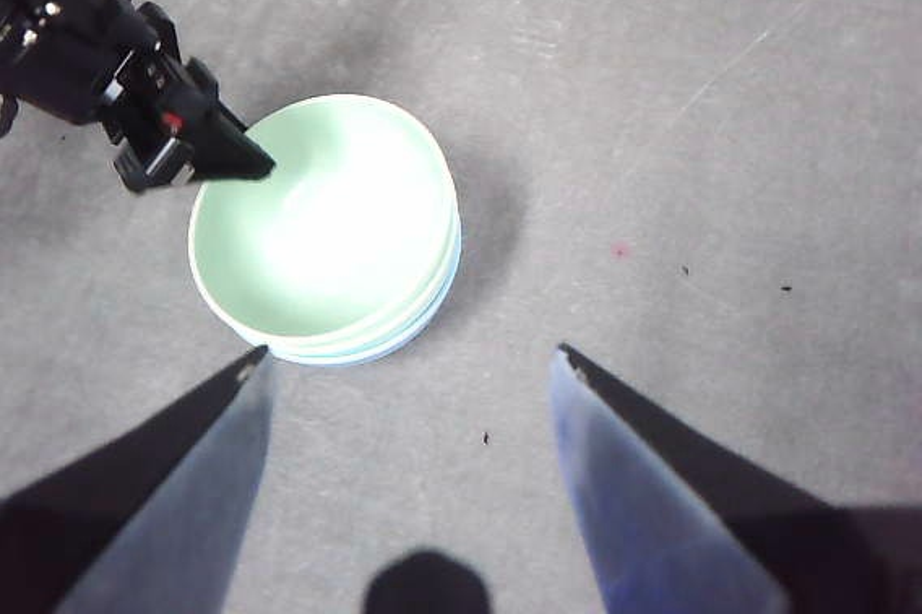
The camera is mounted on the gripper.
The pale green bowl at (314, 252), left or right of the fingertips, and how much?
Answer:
2.2 in left
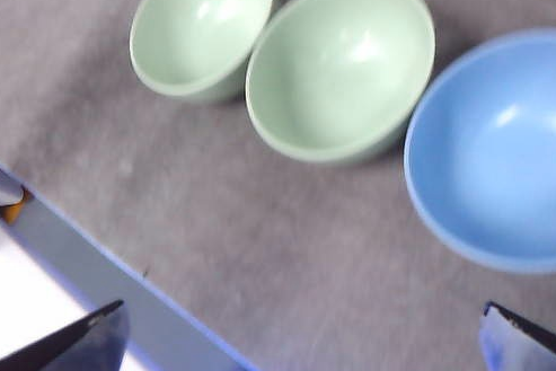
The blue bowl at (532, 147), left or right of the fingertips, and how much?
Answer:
5.8 in right
